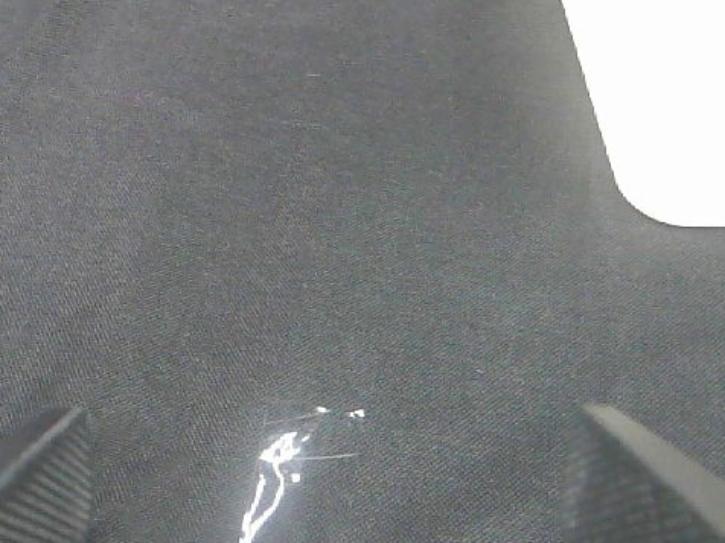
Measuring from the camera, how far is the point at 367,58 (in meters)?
0.50

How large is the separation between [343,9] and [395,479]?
1.080ft

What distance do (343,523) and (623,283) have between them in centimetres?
19.5

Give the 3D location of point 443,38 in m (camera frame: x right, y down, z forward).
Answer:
(0.054, -0.156, 0.513)

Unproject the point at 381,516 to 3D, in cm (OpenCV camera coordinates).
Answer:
(0.8, 10.6, 33.3)

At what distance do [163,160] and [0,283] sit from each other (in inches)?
4.44

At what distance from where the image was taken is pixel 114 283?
0.39 m

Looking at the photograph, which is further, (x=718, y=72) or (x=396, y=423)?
(x=718, y=72)

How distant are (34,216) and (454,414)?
24.6cm

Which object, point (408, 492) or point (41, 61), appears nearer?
point (408, 492)

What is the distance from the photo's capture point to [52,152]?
433mm

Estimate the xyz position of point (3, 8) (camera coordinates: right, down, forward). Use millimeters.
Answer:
(-239, -176, 501)

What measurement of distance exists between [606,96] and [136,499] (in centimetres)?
36.1

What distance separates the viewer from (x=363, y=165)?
1.460 feet

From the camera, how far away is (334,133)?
18.04 inches

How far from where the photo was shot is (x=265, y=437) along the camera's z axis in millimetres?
348

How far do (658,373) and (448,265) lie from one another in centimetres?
11.5

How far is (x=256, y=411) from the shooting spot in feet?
1.16

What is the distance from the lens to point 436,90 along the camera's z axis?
48.5 centimetres

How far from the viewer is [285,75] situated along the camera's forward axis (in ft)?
1.59

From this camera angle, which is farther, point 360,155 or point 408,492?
point 360,155
